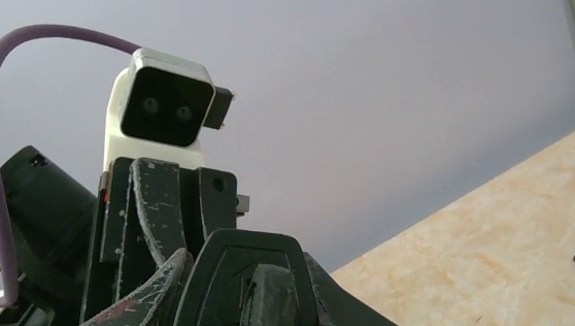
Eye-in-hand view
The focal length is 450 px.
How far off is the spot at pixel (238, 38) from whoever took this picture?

59.8 centimetres.

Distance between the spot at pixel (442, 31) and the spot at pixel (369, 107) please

14.6 centimetres.

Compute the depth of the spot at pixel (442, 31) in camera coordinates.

66.0 centimetres.

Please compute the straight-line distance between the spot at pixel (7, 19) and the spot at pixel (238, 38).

28.1 centimetres.

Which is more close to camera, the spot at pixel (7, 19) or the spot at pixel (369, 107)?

The spot at pixel (7, 19).

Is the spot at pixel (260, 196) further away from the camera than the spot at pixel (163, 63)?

Yes.

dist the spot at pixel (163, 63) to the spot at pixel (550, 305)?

43.5 centimetres.

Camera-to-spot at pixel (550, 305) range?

44.3 centimetres.

